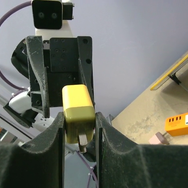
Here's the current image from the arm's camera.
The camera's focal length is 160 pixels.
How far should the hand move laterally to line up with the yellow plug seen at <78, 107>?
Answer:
Left 0.1 inches
